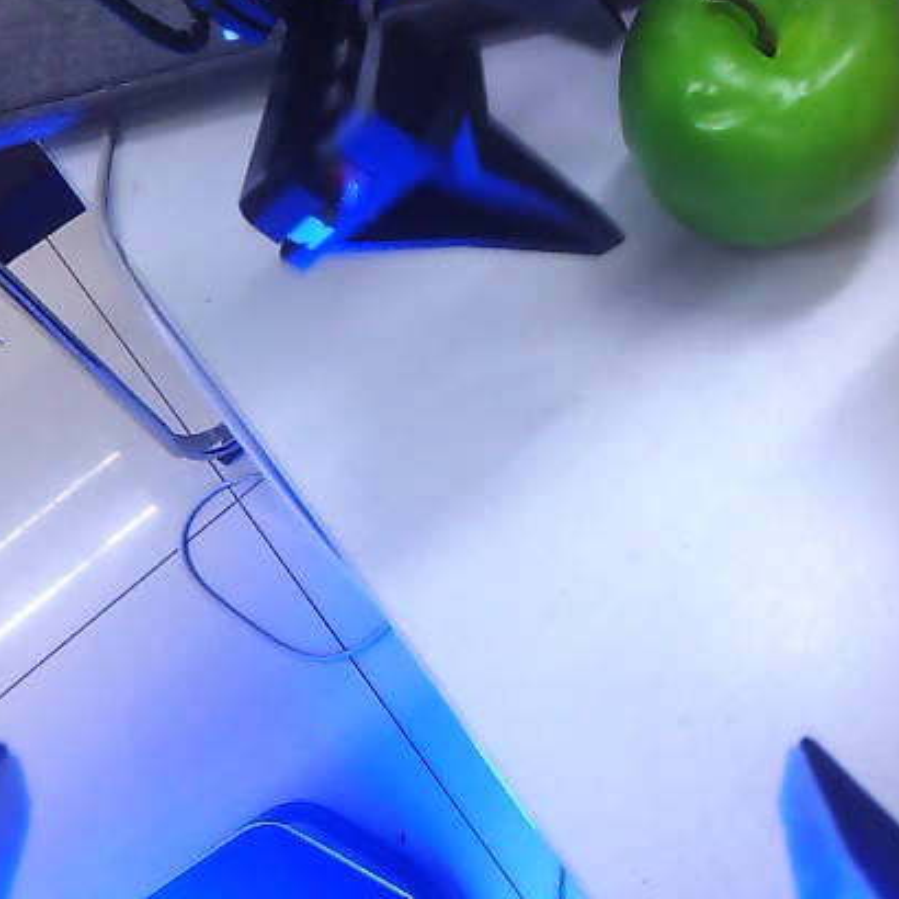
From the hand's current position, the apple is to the right.
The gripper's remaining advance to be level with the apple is 18.7 cm.
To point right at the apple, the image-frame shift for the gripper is up.
